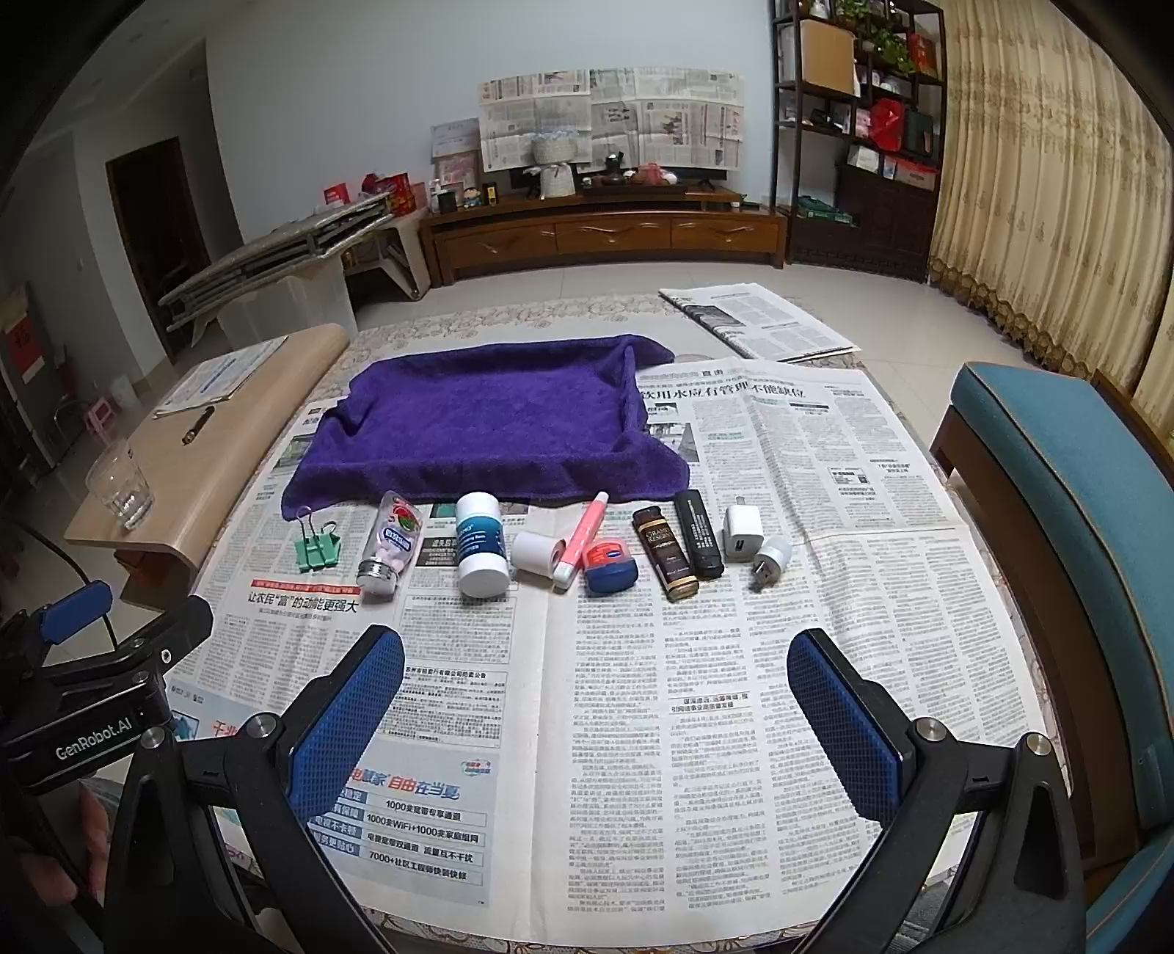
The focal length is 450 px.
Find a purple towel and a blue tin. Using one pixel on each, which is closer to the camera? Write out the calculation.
Purple towel: at (483, 418), depth ≈ 44.8 cm
Blue tin: at (608, 565), depth ≈ 29.6 cm
Comparison: 29.6 < 44.8
Answer: blue tin
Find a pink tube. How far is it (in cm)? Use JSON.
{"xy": [582, 535], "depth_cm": 32.1}
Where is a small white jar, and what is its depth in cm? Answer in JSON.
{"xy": [535, 551], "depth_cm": 30.2}
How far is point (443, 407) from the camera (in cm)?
47.0
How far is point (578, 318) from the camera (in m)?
0.62
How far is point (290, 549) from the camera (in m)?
0.35
